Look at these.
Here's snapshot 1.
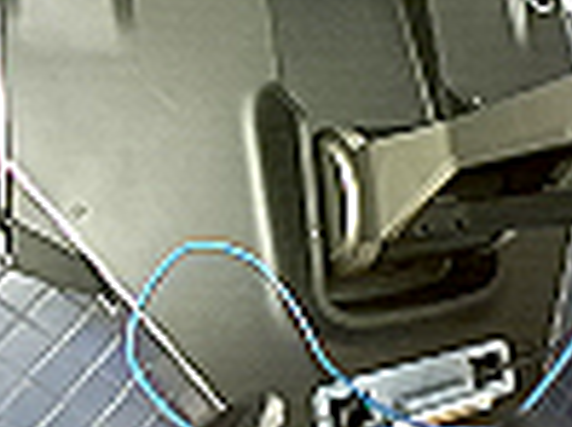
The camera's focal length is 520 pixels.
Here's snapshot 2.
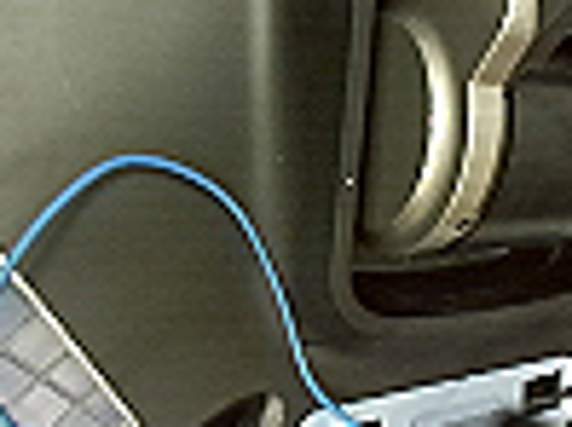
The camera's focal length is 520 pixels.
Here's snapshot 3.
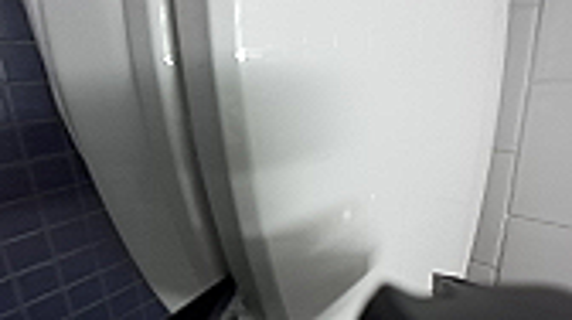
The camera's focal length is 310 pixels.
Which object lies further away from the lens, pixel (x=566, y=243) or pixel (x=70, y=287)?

pixel (x=70, y=287)

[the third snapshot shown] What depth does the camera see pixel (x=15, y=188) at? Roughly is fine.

419 mm

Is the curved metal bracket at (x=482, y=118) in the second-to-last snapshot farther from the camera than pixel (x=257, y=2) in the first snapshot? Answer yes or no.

no

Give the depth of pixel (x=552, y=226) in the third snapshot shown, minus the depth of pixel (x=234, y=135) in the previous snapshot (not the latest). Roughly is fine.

107 mm

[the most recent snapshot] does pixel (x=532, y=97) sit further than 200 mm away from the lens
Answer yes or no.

yes

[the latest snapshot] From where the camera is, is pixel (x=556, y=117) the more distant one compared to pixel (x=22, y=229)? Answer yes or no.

no

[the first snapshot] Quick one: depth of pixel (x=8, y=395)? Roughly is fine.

653 mm

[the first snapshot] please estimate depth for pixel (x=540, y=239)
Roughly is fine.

541 mm

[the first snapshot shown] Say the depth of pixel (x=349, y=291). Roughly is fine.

501 mm

